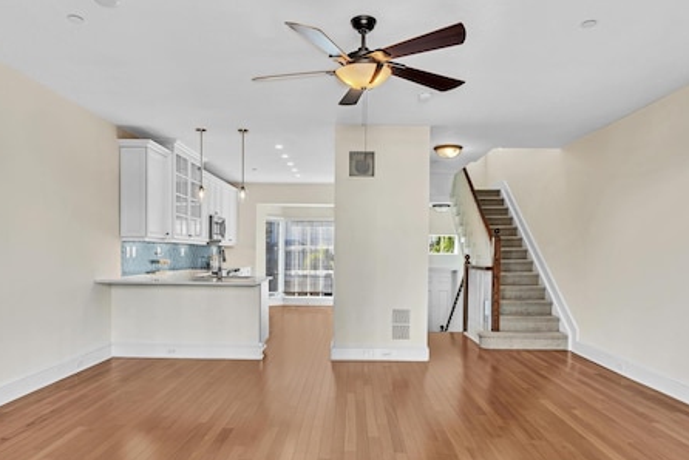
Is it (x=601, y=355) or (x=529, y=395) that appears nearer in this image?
(x=529, y=395)

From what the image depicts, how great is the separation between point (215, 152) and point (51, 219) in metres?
2.86

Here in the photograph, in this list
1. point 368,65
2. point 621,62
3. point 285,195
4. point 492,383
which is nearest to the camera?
point 368,65

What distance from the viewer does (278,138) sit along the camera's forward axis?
587 cm

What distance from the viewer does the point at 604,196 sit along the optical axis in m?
5.15

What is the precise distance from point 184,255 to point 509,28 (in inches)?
245

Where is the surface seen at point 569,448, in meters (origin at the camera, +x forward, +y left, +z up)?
(2.75, -1.48, -1.44)

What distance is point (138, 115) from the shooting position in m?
4.91

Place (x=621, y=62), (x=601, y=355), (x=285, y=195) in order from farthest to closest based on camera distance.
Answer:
(x=285, y=195) > (x=601, y=355) > (x=621, y=62)

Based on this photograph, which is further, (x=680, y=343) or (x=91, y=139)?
(x=91, y=139)

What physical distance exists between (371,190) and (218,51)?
2408 millimetres

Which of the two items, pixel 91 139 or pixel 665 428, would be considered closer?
pixel 665 428

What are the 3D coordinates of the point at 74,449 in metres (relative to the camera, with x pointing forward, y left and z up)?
(2.70, 1.72, -1.41)

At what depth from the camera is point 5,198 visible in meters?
3.65

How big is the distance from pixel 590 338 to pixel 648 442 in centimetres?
266

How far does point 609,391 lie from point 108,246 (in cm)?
556

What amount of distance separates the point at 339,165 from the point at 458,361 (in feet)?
8.95

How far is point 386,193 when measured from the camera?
17.2 ft

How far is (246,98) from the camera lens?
14.2ft

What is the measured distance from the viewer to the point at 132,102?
4512 millimetres

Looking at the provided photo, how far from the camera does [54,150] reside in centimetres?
425

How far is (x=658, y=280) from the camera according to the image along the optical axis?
4.17 metres

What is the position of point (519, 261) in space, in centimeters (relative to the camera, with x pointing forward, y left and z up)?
(698, -283, -53)
